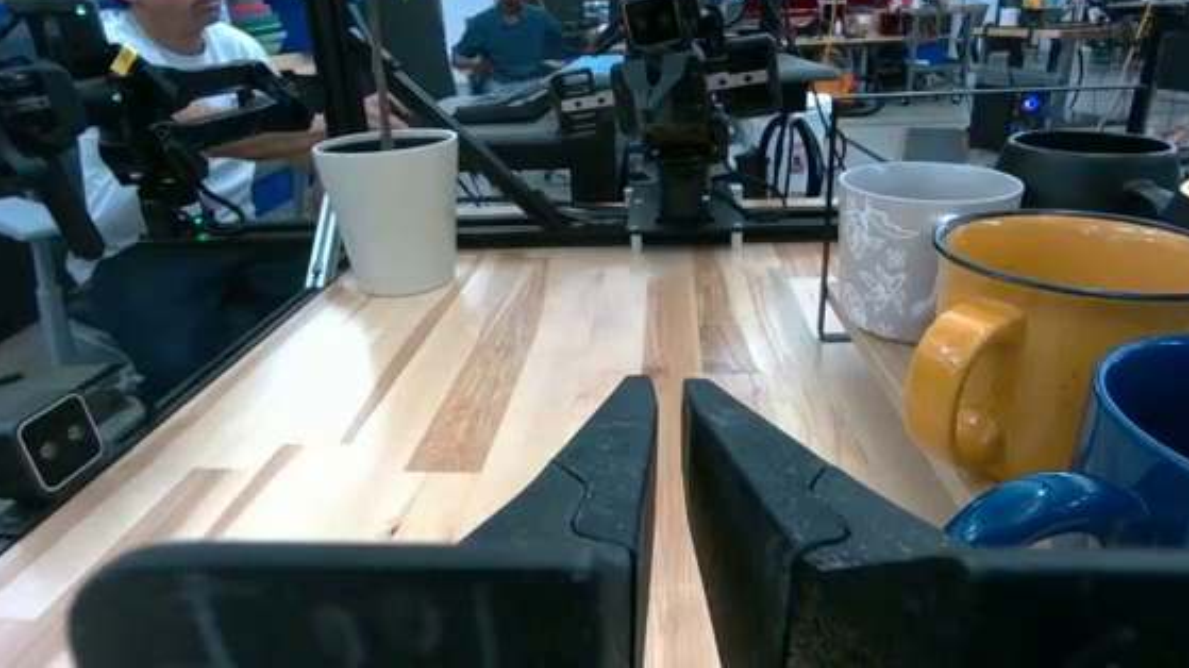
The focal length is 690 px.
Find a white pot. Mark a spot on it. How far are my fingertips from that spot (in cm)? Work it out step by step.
Where the fingertips would meet: at (672, 406), depth ≈ 10.9 cm
White pot: at (390, 188), depth ≈ 63.8 cm
Ahead = object depth − fingertip depth = 63.8 − 10.9 = 52.9 cm
Right of the fingertips ≈ -21.1 cm
Down from the fingertips ≈ -11.2 cm
Distance = √(ahead² + right² + down²) = √(52.9² + (-21.1)² + (-11.2)²) = 58.0 cm
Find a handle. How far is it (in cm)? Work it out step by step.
Pixel: (1036, 507)
Opposite edges: (959, 511), (1144, 506)
Apparent span = √((1144 − 959)² + (511 − 506)²) = 185 px
Actual span ≈ 5.0 cm
Depth = focal length × actual span ÷ apparent span = 690 × 5.0 ÷ 185 = 18.6 cm
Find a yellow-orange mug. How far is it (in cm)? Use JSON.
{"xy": [990, 371], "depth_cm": 28.2}
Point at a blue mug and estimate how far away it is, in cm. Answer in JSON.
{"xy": [1170, 483], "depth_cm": 17.9}
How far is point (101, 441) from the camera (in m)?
0.43
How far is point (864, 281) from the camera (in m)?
0.43
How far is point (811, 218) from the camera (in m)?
0.81
